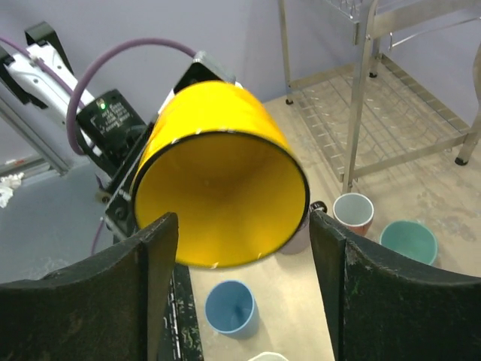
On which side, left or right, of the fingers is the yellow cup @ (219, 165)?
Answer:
It's left for the yellow cup @ (219, 165).
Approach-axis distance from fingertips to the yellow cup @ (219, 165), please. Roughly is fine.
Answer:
About 0.05 m along the axis.
